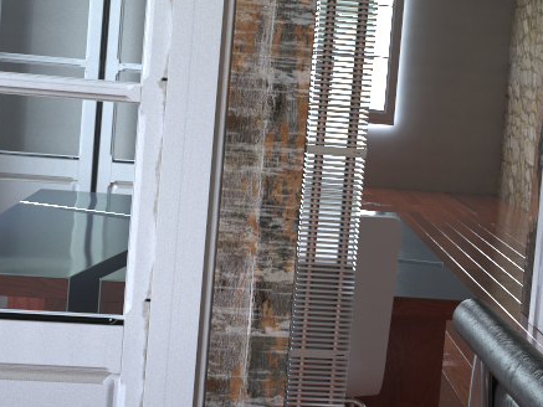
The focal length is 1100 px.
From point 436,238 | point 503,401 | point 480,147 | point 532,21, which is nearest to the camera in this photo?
point 503,401

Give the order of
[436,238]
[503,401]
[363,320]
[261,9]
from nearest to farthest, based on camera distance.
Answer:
1. [503,401]
2. [261,9]
3. [363,320]
4. [436,238]

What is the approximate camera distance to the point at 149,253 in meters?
2.17

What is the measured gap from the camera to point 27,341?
7.16 ft

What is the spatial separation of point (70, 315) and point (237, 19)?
65cm

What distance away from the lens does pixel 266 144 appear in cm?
212

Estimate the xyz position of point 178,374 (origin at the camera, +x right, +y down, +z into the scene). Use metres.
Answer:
(-0.18, 0.33, 2.19)

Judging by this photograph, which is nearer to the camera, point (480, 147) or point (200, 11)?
point (200, 11)

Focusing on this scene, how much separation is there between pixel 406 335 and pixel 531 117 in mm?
7684

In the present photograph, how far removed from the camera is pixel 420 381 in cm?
338

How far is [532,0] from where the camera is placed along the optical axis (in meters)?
10.9

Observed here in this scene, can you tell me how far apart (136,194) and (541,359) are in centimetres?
137

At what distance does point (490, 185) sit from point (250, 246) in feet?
33.1

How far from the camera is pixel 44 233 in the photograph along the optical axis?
2.17 metres

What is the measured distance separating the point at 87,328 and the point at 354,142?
0.62 m

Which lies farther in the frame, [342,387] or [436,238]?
[436,238]

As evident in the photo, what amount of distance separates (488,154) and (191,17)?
398 inches

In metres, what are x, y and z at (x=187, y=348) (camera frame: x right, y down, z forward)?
(-0.16, 0.28, 2.18)

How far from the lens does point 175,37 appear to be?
6.90ft

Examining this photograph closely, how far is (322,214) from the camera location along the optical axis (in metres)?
2.11

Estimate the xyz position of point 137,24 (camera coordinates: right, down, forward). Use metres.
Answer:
(-0.25, -0.34, 2.12)

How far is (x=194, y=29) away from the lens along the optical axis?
2.10 meters
